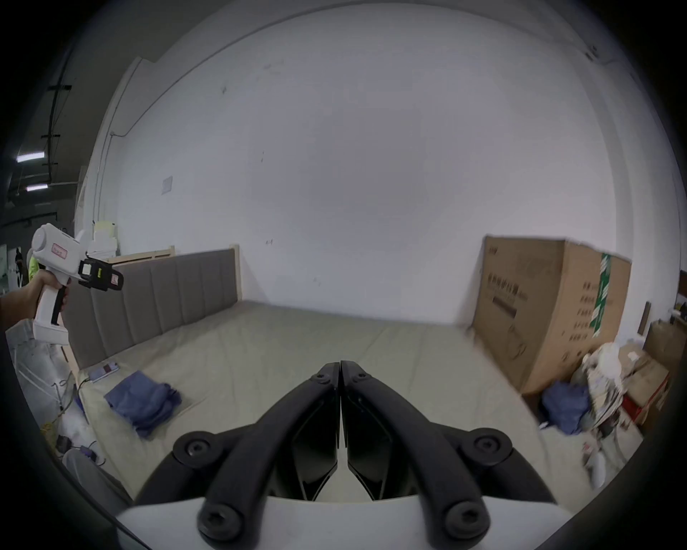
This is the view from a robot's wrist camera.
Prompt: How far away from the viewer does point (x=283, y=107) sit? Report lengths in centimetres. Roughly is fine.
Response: 102

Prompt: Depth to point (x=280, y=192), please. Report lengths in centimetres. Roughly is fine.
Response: 114

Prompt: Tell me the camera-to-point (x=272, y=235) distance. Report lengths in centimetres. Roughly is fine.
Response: 120

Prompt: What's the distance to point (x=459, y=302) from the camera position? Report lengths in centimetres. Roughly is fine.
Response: 101

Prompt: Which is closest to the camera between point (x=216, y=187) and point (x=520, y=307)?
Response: point (x=520, y=307)

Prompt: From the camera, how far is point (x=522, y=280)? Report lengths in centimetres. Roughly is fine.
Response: 55

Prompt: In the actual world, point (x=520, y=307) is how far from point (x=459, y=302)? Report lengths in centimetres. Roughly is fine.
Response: 47

